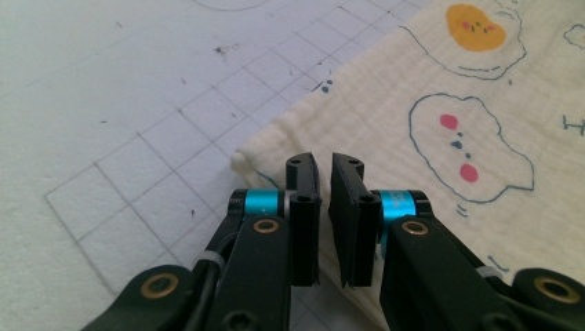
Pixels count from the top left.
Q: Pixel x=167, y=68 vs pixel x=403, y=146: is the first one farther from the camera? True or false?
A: True.
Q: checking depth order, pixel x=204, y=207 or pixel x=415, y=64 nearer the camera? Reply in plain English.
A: Between pixel x=204, y=207 and pixel x=415, y=64, the lens is nearest to pixel x=204, y=207.
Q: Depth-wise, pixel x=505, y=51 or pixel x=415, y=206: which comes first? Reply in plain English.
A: Comparing how far pixel x=505, y=51 and pixel x=415, y=206 are from the camera, the nearer is pixel x=415, y=206.
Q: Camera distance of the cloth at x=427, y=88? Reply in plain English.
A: The cloth at x=427, y=88 is at a depth of 150 millimetres.
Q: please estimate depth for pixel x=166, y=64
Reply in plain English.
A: From the lens, pixel x=166, y=64 is about 149 millimetres away.
